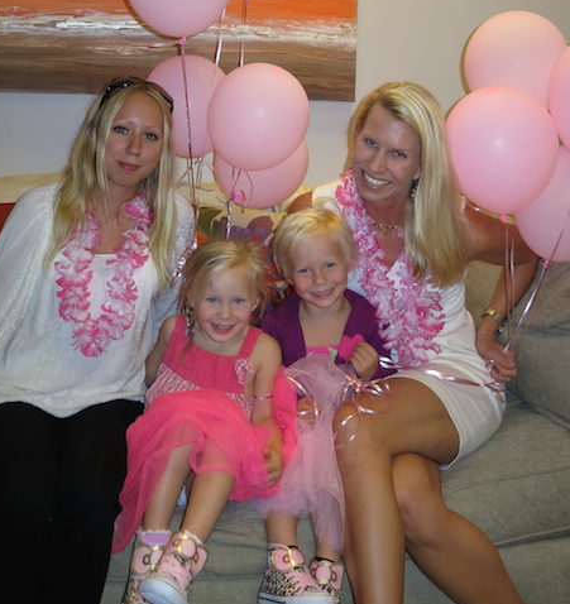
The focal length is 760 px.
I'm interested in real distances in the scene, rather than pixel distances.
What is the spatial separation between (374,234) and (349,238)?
0.40ft

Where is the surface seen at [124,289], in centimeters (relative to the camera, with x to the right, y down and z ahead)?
(-40, -3, 186)

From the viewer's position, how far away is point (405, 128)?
1.91 metres

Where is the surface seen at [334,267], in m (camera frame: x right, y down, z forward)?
(0.12, -0.09, 1.92)

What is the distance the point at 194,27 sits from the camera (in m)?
1.92

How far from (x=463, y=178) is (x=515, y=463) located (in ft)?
2.37

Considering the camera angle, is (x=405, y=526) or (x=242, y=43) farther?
(x=242, y=43)

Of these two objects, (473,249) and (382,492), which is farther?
(473,249)

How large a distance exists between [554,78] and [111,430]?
54.8 inches

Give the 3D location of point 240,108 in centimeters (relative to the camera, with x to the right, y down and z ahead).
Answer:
(-11, -48, 187)

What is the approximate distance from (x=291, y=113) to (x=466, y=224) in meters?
0.57

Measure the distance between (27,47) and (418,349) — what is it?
1.68m

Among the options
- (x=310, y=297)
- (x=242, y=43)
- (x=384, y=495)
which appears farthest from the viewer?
(x=242, y=43)

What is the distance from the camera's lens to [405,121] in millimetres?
1903

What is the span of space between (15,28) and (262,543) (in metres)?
1.90

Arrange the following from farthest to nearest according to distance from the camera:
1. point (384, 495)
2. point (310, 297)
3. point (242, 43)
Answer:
point (242, 43), point (310, 297), point (384, 495)

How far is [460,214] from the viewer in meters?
2.01

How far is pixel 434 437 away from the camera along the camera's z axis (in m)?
1.79

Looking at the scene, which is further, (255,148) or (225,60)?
(225,60)

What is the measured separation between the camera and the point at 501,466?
74.1 inches

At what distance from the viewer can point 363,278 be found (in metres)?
2.04

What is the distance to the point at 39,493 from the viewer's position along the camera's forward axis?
1.53 metres

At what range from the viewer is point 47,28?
2.56 metres
